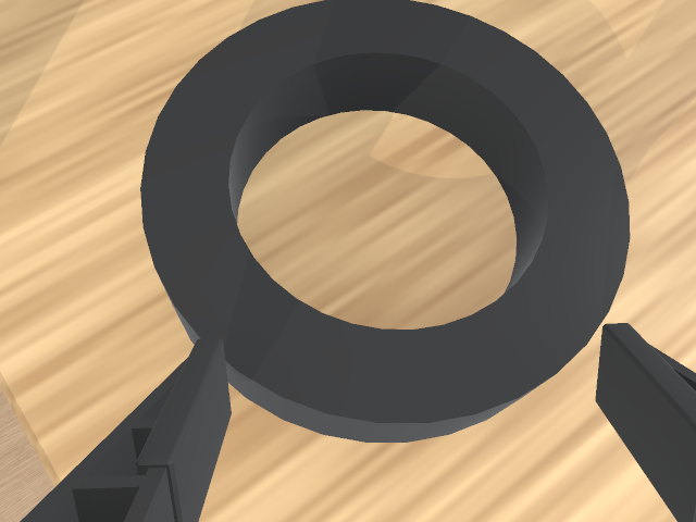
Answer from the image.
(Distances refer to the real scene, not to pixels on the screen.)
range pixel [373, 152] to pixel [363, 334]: 0.067 m.
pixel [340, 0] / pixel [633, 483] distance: 0.143 m.
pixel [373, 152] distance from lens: 0.184 m.
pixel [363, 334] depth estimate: 0.136 m.
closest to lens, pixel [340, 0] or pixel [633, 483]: Pixel [633, 483].
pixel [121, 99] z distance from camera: 0.185 m.
